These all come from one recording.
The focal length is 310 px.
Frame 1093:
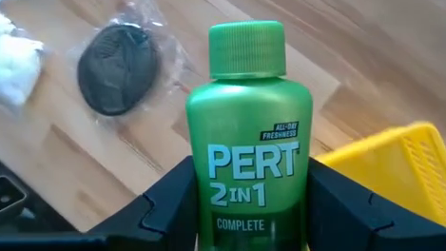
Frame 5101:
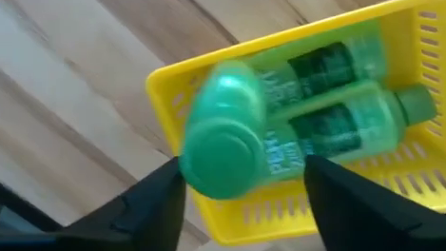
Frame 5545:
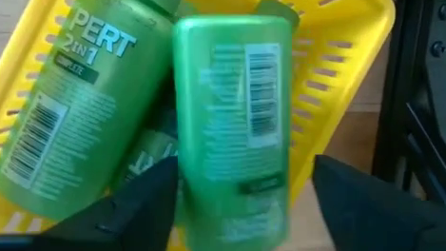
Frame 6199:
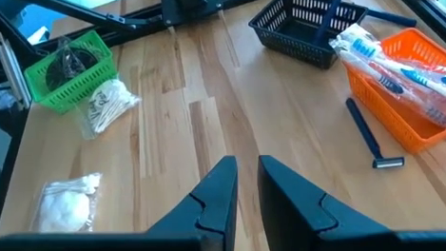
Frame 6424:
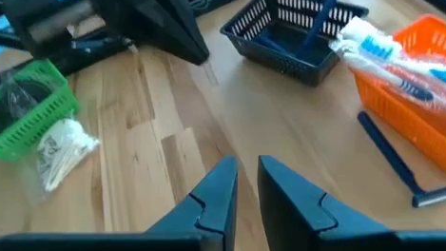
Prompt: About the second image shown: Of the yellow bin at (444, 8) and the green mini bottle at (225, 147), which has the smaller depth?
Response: The green mini bottle

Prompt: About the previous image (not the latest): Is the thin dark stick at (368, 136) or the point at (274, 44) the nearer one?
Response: The thin dark stick at (368, 136)

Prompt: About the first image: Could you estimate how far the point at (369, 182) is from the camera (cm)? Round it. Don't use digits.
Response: Twenty-six centimetres

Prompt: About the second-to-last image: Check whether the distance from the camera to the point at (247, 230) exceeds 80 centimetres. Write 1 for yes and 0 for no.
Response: 0

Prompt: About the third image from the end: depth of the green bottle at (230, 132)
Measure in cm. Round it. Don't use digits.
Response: Nine centimetres

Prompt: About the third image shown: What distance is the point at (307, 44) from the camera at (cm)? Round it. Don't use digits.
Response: Fifteen centimetres

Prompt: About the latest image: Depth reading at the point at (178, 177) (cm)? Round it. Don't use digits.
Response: Thirty-seven centimetres

